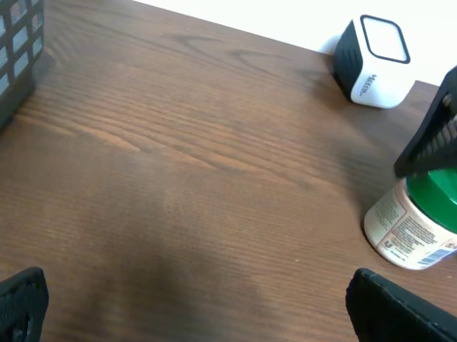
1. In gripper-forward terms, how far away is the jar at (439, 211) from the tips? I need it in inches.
Something like 4.9 in.
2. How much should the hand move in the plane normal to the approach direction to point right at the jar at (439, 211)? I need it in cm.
Go 18.0 cm to the right and 5.3 cm down.
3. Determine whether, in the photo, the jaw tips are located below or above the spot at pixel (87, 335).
The jaw tips appear above the spot at pixel (87, 335) in the photo.
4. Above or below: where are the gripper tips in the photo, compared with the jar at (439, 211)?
In the photo, the gripper tips are below the jar at (439, 211).
